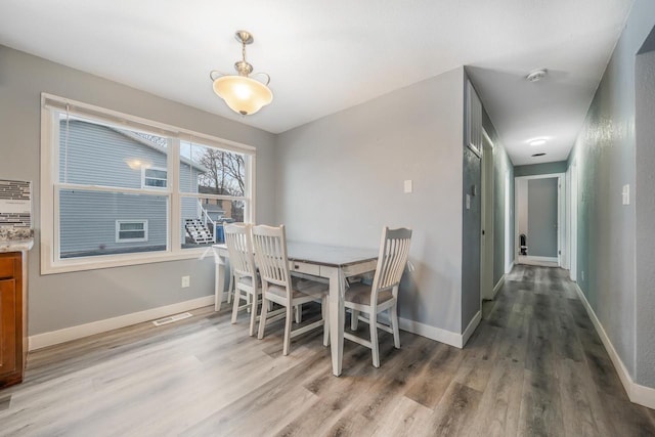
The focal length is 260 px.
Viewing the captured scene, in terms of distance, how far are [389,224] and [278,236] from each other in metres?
1.16

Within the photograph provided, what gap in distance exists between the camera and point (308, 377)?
5.67ft

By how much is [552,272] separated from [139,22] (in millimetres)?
6913

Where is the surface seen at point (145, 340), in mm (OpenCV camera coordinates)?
(-1529, 1025, 2205)

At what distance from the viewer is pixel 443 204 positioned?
2.24m

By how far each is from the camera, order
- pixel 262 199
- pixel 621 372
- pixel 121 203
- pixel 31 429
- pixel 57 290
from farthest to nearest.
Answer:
pixel 262 199
pixel 121 203
pixel 57 290
pixel 621 372
pixel 31 429

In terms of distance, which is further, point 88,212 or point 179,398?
point 88,212

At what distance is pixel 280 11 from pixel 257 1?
5.7 inches

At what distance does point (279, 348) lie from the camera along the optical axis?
6.90 feet

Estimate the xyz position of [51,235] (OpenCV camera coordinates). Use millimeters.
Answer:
(-2231, 141, 2119)

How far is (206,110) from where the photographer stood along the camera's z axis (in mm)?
3035

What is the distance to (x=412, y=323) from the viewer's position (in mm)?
2406

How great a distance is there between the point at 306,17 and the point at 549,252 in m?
7.40

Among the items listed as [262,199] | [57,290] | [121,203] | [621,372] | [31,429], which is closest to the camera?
[31,429]

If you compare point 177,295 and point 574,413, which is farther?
point 177,295

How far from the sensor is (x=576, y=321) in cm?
269

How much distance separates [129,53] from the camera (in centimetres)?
204

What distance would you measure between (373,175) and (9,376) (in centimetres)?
299

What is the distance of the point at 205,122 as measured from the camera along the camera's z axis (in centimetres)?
306

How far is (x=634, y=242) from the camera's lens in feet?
4.99

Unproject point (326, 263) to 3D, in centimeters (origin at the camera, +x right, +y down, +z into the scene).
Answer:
(0, 31, 182)

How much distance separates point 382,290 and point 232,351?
1.26m

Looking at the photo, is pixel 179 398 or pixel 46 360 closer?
pixel 179 398
